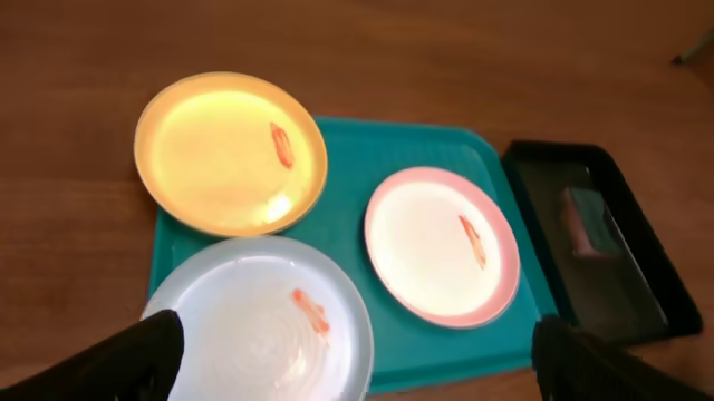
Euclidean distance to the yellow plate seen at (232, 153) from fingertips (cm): 33
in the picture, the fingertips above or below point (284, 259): below
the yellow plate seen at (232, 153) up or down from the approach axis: down
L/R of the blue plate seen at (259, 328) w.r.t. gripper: left
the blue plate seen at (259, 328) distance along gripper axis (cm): 16
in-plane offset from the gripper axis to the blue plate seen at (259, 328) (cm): 9 to the left, 16 down
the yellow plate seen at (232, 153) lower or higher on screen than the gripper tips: higher
